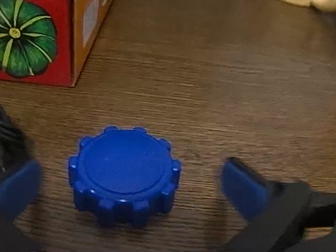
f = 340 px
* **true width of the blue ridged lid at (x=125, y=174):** 2.0 inches.
